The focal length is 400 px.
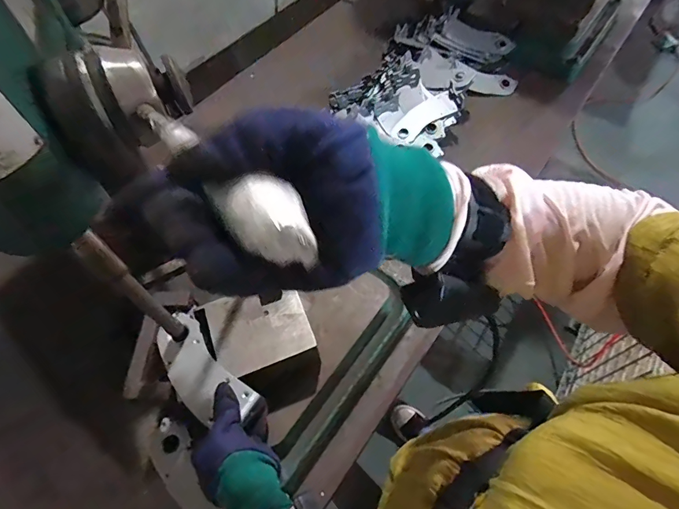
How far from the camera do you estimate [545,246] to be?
0.270 meters

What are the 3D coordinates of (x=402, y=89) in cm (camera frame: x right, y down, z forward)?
(14.3, -37.5, 89.4)

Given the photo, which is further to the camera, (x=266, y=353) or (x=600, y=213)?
(x=266, y=353)

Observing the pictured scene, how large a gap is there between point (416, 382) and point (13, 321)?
3.688 feet

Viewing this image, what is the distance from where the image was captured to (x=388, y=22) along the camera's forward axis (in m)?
1.240

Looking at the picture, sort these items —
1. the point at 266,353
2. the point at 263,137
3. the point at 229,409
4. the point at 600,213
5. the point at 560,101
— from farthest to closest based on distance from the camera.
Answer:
the point at 560,101, the point at 266,353, the point at 229,409, the point at 600,213, the point at 263,137

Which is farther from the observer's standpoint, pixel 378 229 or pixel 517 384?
pixel 517 384

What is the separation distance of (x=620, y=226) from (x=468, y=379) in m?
1.203

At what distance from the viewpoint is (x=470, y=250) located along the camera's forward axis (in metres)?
0.254

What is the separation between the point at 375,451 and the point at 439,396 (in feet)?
0.964

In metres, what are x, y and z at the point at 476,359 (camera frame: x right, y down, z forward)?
(0.472, 0.362, 1.364)

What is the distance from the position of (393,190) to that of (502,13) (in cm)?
111.7

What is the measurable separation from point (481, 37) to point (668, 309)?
0.960 meters

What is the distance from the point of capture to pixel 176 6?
3.970ft

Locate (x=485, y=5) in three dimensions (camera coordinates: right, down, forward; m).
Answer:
(0.406, -0.692, 1.082)

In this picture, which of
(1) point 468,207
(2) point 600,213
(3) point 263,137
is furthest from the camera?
(2) point 600,213

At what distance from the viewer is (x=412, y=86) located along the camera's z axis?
89.5 cm

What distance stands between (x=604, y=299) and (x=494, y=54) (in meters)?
0.892

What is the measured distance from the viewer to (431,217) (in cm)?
23.3

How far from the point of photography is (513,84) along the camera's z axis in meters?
0.971

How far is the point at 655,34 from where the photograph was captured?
6.871 feet

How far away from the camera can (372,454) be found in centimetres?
123.0

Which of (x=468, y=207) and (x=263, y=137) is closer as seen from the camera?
(x=263, y=137)
